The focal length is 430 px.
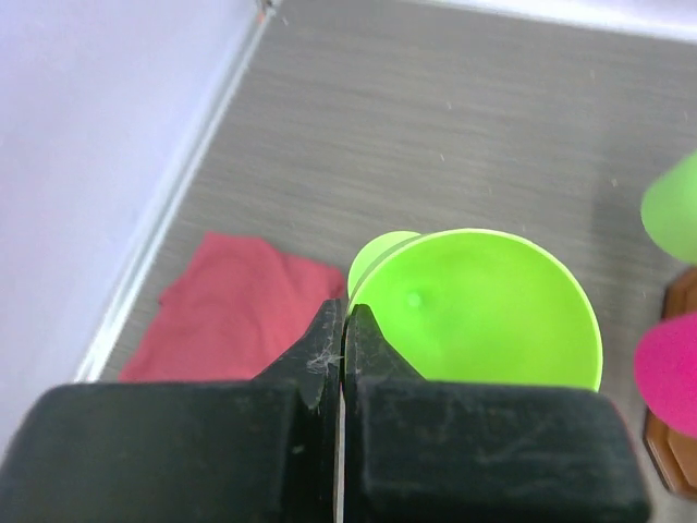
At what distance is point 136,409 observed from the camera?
3.3 centimetres

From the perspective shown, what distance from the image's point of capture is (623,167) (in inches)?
18.19

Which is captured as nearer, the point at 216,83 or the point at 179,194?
the point at 179,194

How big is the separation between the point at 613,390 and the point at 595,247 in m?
0.142

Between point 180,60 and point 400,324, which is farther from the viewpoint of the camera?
point 180,60

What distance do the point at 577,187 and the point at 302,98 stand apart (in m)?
0.343

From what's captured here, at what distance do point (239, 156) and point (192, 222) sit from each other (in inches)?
3.94

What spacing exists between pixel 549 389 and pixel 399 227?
1.443 ft

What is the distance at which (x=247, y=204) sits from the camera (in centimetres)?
50.0

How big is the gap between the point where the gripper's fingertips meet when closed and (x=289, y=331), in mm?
286

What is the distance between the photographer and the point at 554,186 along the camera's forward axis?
46.4cm

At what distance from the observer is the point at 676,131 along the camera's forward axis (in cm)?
46.9

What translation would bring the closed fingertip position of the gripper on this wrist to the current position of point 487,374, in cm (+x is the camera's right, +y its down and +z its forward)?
(5.7, 2.7, 1.7)

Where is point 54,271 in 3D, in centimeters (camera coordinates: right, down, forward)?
(-30.8, 0.9, 44.2)

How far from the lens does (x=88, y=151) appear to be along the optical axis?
17.43 inches

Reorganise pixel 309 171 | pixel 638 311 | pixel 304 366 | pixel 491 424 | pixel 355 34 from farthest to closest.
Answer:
pixel 355 34
pixel 309 171
pixel 638 311
pixel 304 366
pixel 491 424

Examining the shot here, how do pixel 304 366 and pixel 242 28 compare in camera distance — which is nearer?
pixel 304 366

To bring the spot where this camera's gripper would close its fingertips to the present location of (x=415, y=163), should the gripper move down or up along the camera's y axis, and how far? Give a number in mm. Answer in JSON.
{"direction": "up", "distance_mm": 132}

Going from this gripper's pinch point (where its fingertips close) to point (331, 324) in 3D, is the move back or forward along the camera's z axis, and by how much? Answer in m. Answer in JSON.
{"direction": "back", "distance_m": 0.031}

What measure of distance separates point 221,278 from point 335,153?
7.80 inches

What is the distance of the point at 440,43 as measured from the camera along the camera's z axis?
54.5 centimetres

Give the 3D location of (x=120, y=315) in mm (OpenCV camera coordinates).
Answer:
(-257, 59, 476)

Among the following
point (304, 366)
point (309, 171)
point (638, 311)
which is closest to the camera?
point (304, 366)

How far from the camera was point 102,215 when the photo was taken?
482 millimetres

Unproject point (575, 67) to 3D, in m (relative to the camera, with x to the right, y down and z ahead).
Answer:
(0.274, -0.238, 0.510)

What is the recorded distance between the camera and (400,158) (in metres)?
0.496

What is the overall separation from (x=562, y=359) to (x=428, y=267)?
59 mm
